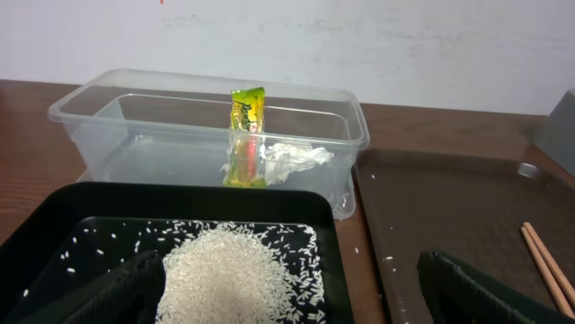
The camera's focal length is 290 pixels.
Seen from the camera, of the point at 370,125 and the point at 439,172 the further one is the point at 370,125.
As far as I can tell, the point at 464,33 is 0.546 meters from the camera.
The point at 75,117 sits 0.277 meters from the camera.
In camera coordinates, the point at 402,223 has a depth of 0.336 meters.
